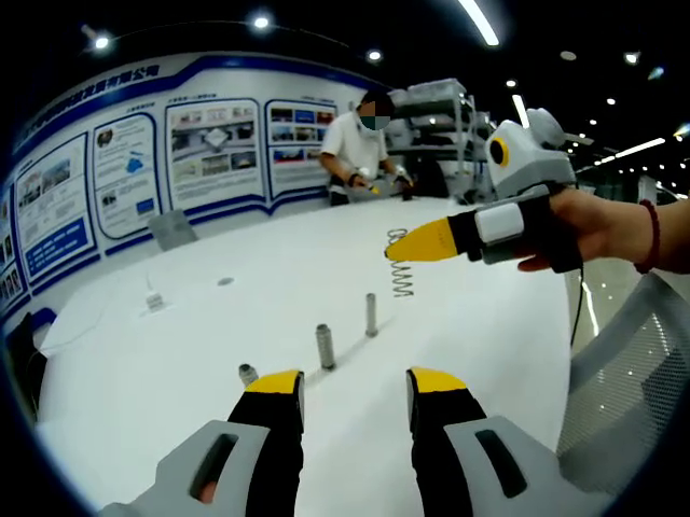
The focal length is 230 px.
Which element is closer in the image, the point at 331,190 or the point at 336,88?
the point at 331,190

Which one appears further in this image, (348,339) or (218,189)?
(218,189)

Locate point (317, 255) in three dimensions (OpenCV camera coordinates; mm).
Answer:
(-84, -21, 576)

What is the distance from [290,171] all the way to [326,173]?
0.49 m

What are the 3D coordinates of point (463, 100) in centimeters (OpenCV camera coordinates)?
(118.7, -172.8, 173.6)

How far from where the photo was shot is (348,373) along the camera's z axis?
227 millimetres

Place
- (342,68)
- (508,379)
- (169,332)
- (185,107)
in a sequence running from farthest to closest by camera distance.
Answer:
(342,68)
(185,107)
(169,332)
(508,379)

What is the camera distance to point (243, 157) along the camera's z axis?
1.86 m

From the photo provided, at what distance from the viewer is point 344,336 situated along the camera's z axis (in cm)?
28.6

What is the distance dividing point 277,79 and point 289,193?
1356mm

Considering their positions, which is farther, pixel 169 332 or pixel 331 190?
pixel 331 190

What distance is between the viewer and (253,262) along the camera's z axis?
557mm

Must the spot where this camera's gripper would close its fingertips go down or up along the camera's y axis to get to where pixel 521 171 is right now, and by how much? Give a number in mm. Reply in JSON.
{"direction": "up", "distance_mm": 131}

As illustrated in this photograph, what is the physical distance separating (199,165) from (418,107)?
7.798ft

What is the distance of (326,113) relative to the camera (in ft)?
7.59

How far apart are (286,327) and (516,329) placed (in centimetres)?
33.3

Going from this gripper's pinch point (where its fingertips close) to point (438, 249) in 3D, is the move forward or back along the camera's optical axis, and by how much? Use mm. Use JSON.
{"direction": "forward", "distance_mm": 26}

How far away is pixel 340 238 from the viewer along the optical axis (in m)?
0.71

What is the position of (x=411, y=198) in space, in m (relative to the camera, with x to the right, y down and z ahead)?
(0.438, -0.473, 1.564)

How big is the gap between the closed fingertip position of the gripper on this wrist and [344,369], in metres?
0.13

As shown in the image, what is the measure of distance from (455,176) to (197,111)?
261.8 cm

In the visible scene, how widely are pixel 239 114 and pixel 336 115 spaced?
1248mm

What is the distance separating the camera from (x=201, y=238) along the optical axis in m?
1.82

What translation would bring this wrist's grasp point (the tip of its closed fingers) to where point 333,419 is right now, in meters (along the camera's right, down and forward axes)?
(-0.019, 0.083, 0.057)

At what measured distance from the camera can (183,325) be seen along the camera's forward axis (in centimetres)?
30.0

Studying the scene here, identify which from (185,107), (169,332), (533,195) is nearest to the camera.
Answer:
(533,195)

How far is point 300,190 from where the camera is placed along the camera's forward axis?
7.959 ft
